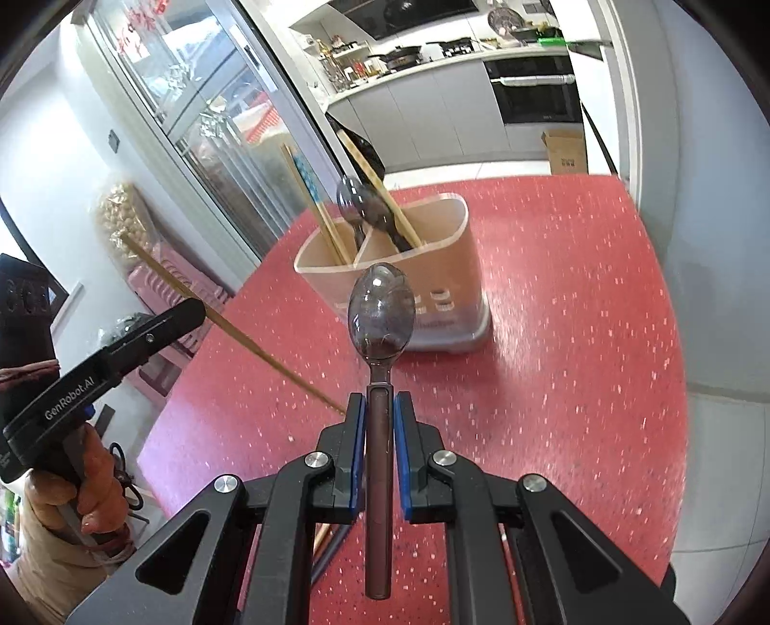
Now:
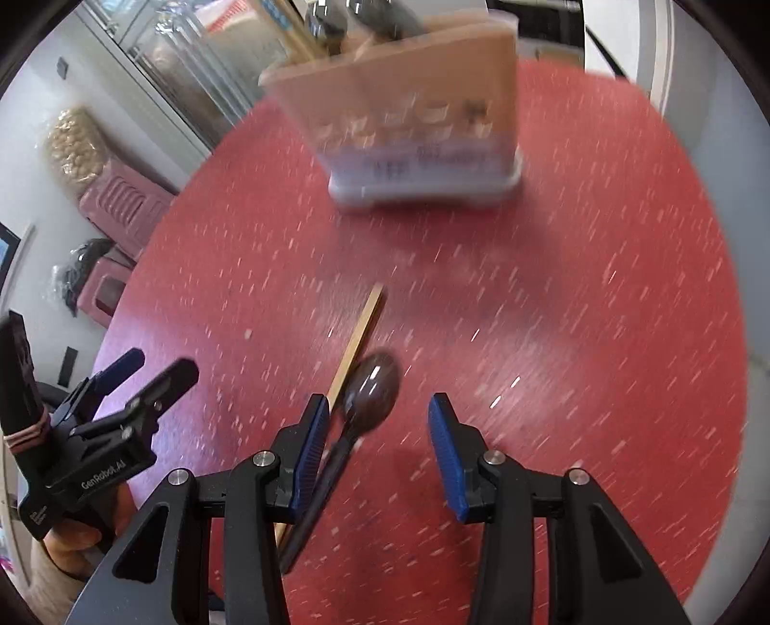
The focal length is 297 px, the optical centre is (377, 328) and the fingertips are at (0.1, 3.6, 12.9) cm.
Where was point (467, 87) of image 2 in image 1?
[431, 282]
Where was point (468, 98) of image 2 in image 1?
[434, 290]
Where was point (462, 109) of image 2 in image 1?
[430, 297]
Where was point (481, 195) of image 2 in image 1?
[456, 344]
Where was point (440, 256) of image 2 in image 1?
[424, 393]
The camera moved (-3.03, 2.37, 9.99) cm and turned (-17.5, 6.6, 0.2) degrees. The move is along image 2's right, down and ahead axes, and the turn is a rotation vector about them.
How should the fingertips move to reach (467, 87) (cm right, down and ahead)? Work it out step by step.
In image 1: (431, 282)
Lens distortion: too large to triangulate
Estimated depth ≈ 11.1 cm
Right of the camera ≈ 4.7 cm
Down from the camera ≈ -12.6 cm
From the fingertips = (right, down, depth) - fingertips = (4.7, -12.6, 11.1) - (0.1, 3.6, 12.9) = (4.6, -16.2, -1.8) cm
Would closing now pinch that exact spot? no
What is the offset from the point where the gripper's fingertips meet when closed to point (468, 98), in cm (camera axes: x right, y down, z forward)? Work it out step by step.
In image 1: (434, 290)
Lens distortion: too large to triangulate
Estimated depth ≈ 11.8 cm
Right of the camera ≈ 4.9 cm
Down from the camera ≈ -12.4 cm
From the fingertips = (right, down, depth) - fingertips = (4.9, -12.4, 11.8) - (0.1, 3.6, 12.9) = (4.8, -16.0, -1.1) cm
Would closing now pinch that exact spot? no
